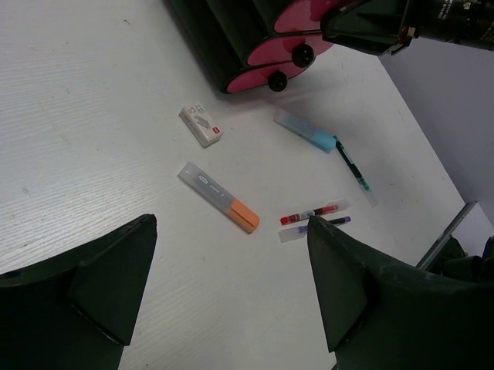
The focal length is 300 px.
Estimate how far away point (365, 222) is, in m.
0.507
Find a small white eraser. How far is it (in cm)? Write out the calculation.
Location: (197, 119)
Opposite edges: (188, 107), (214, 142)
Span in the image = √((214 - 188)² + (142 - 107)²) = 44 px
Physical span ≈ 5.6 cm
Depth = focal length · physical span / span in the image = 300 · 5.6 / 44 = 38.2 cm
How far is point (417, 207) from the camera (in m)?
0.601
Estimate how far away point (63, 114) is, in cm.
32.3
